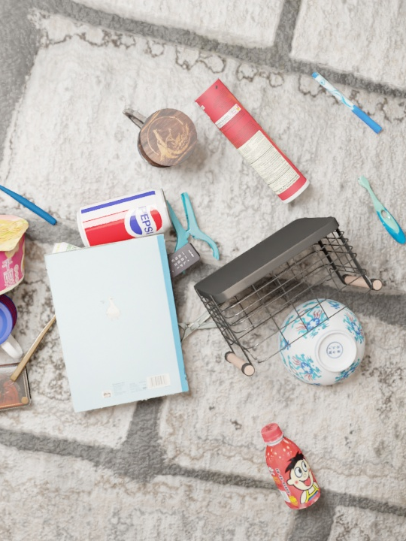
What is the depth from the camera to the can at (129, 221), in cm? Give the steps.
Edges: (78, 226), (166, 210)
Physical size parallel to the image plane ~ 13.5 cm
Apparent size = sqrt((166 - 78)**2 + (226 - 210)**2) = 89 px
Focal length ~ 690 px
Distance = focal length * physical size / apparent size = 690 * 13.5 / 89 = 104.7 cm
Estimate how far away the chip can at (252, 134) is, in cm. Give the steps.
Edges: (205, 90), (298, 196)
Physical size parallel to the image plane ~ 21.7 cm
Apparent size = sqrt((298 - 205)**2 + (196 - 90)**2) = 141 px
Distance = focal length * physical size / apparent size = 690 * 21.7 / 141 = 106.2 cm
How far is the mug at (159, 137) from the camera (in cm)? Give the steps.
Edges: (124, 109), (191, 152)
Physical size parallel to the image plane ~ 11.8 cm
Apparent size = sqrt((191 - 124)**2 + (152 - 109)**2) = 80 px
Distance = focal length * physical size / apparent size = 690 * 11.8 / 80 = 101.8 cm
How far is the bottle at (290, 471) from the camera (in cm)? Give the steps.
Edges: (267, 424), (308, 506)
Physical size parallel to the image plane ~ 15.0 cm
Apparent size = sqrt((308 - 267)**2 + (506 - 424)**2) = 92 px
Distance = focal length * physical size / apparent size = 690 * 15.0 / 92 = 112.5 cm
